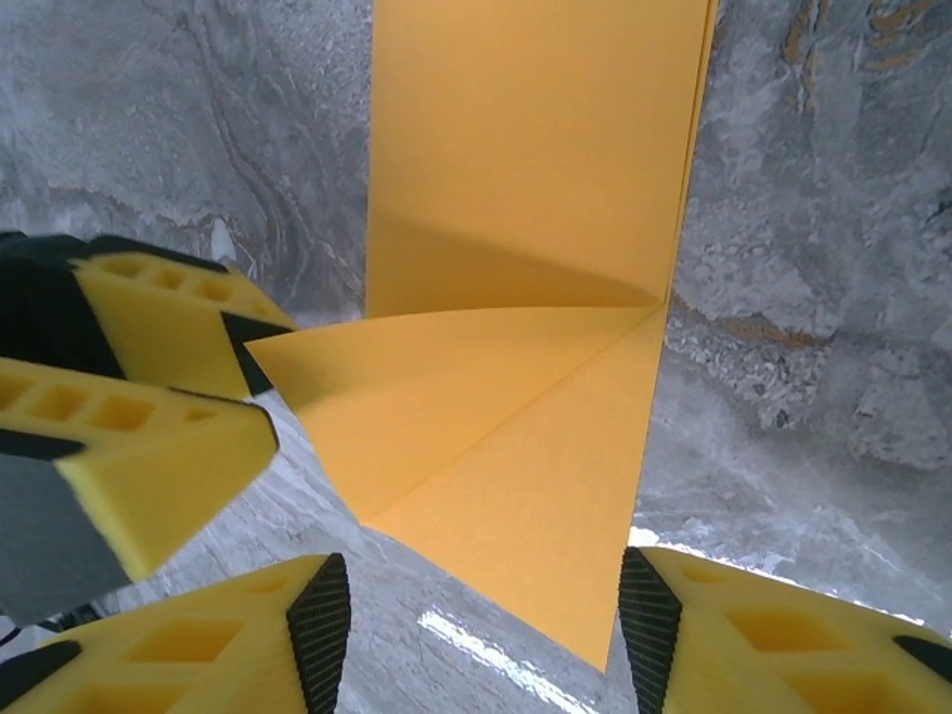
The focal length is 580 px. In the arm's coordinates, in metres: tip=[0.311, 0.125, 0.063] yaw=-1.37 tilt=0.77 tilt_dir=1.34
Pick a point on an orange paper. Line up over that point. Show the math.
Orange paper: pixel (473, 417)
Where the gripper would land: (636, 485)
Offset right in the picture ≈ -0.046 m
Offset up in the picture ≈ 0.010 m
Picture right, in the arm's axes = (cos(yaw), sin(yaw)) = (cos(-1.37), sin(-1.37)) = (0.199, -0.980)
Picture up, in the arm's axes = (-sin(yaw), cos(yaw)) = (0.980, 0.199)
Move = offset right × picture right + offset up × picture up = -0.046 × (0.199, -0.980) + 0.010 × (0.980, 0.199) = (0.001, 0.047) m
New position = tip + move = (0.311, 0.125) + (0.001, 0.047) = (0.312, 0.172) m
Length of the move = √(0.001² + 0.047²) = 0.047 m
Already lined up (within 0.02 m)? 0.047 ≥ 0.02, so no
